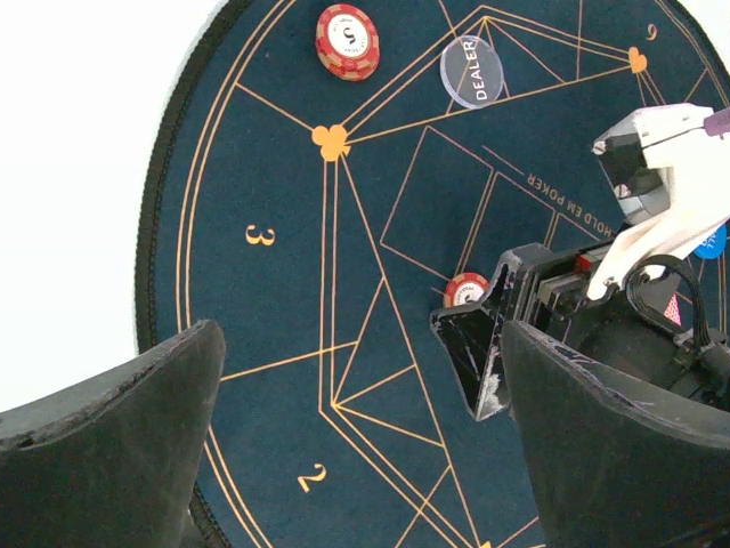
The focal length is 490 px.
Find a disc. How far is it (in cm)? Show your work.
Pixel: (346, 34)
Edges: (316, 42), (379, 42)
Span in pixels = 379 - 316 = 63 px
True span ~ 4.0 cm
Depth = focal length * true span / span in pixels = 490 * 4.0 / 63 = 31.1 cm
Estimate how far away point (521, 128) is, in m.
0.361
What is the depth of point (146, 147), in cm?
25.8
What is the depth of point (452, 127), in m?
0.335
